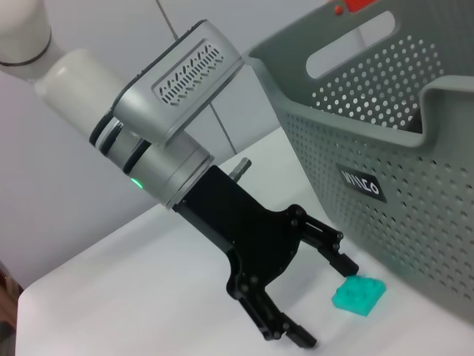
1. will need to grip the small teal block, how wide is it
In centimeters, please. Leave out the unit.
3.1
2. So how far away from us is the small teal block in this picture (centimeters)? Leave out the unit.
40.0
